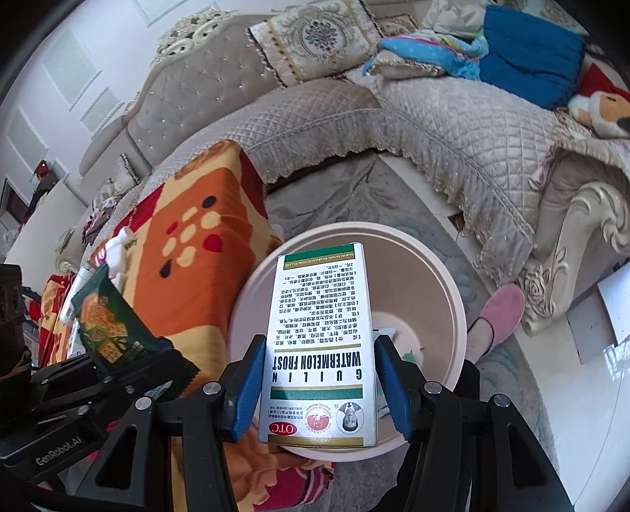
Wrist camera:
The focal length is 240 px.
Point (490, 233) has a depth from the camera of 46.4 centimeters.
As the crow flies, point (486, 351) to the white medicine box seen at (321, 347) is 50.9 centimeters.
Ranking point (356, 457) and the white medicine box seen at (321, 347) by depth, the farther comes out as point (356, 457).
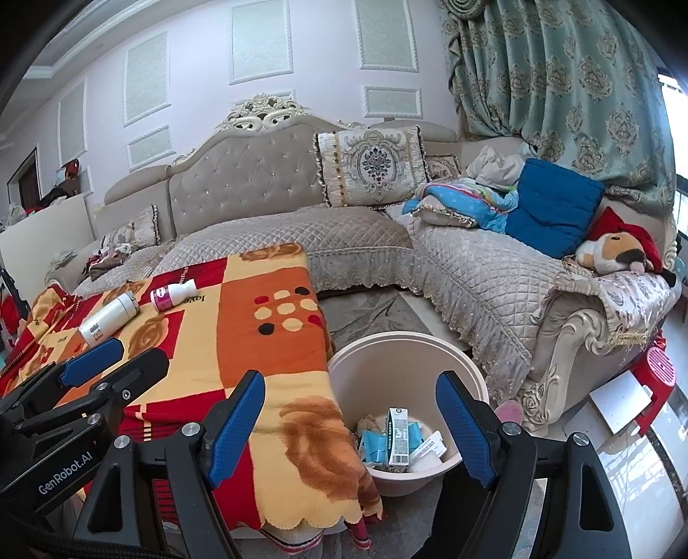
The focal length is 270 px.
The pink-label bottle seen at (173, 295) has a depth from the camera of 47.2 centimeters.
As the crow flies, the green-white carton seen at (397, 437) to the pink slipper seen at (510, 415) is 38.2 centimeters.
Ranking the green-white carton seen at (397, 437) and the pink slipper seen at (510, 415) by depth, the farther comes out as the pink slipper.
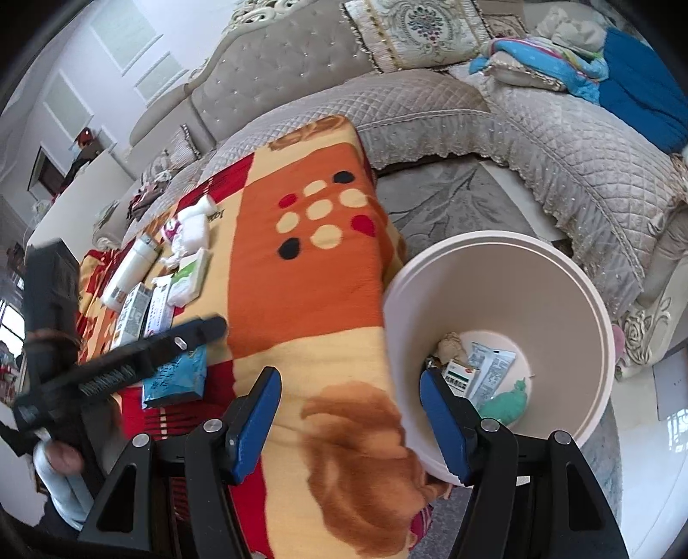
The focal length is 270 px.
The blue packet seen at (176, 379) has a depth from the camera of 19.7 centimeters.
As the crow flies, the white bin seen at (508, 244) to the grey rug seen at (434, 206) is 70.8 centimeters.
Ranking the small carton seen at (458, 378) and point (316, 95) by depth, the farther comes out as point (316, 95).
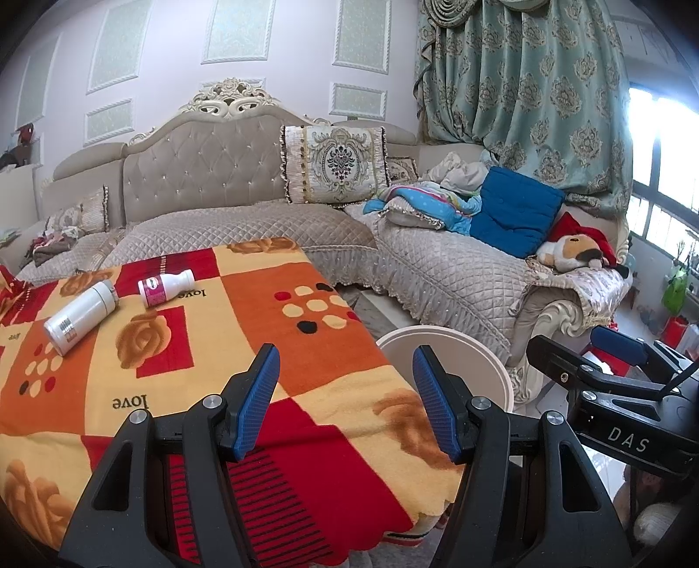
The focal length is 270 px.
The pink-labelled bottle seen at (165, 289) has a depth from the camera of 38.7 centimeters.
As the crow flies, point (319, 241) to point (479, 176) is 90.4 centimeters.
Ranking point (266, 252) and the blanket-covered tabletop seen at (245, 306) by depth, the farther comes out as point (266, 252).
